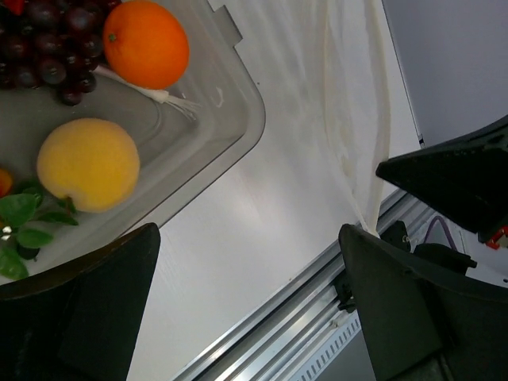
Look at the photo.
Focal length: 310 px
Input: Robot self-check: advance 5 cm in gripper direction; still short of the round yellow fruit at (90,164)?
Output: Yes.
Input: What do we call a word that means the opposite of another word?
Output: A word that means the opposite of another word is called an antonym.
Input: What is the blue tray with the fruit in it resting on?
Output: The tray is grey, not blue; it's on a white surface.
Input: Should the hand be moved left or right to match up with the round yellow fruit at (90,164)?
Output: left
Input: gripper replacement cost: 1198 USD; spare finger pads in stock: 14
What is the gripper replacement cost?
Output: The gripper replacement cost is 1198 USD.
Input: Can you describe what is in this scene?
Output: A shallow grey plastic container holding fruit sits on a white surface, with dark grapes among its contents. Dark gripper fingers reach in from the edges of the view. Metal rails run along the side of the surface, with some dark parts and cables nearby.
